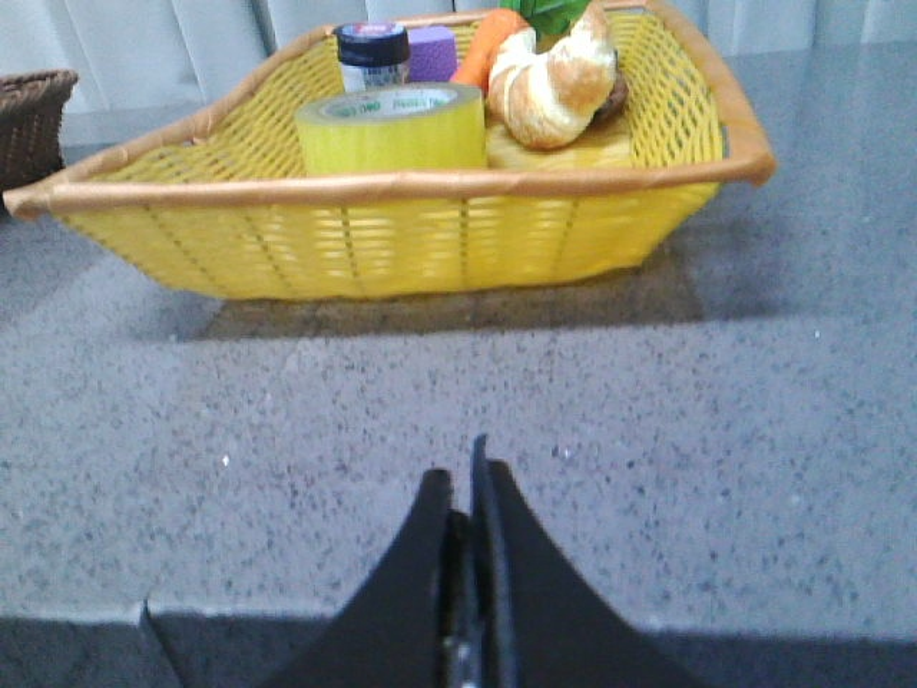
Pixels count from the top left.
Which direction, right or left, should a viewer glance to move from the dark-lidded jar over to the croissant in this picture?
Right.

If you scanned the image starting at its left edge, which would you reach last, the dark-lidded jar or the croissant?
The croissant.

